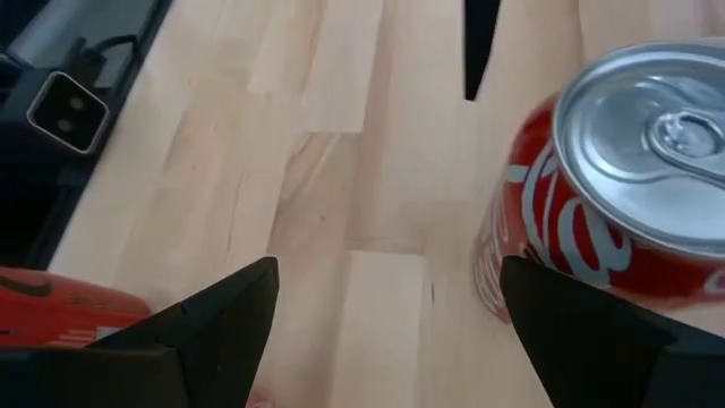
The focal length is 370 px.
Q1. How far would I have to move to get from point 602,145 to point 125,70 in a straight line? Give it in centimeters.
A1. 34.5 centimetres

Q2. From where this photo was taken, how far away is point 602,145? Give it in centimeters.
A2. 8.1 centimetres

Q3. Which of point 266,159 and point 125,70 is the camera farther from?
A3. point 125,70

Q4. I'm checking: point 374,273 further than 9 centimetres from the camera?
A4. yep

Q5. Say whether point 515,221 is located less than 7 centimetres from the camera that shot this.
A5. nope

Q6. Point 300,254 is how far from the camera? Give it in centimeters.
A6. 21.2 centimetres

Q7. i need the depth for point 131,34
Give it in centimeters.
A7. 32.0 centimetres

